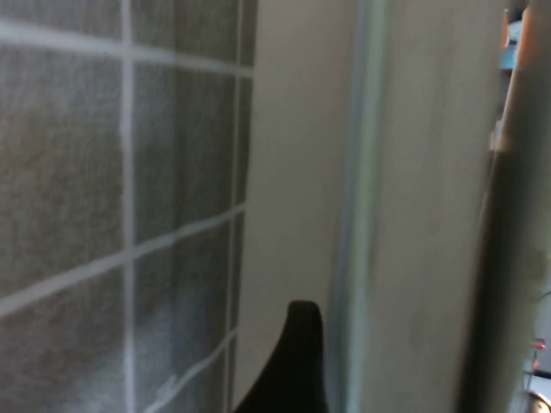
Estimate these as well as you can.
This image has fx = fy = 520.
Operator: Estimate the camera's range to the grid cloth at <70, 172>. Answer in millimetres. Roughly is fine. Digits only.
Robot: 87
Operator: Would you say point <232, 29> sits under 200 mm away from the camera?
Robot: yes
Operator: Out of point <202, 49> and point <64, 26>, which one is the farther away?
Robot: point <202, 49>
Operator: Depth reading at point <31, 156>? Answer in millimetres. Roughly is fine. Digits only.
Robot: 80
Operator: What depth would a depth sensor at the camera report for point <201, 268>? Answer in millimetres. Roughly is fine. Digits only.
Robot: 132
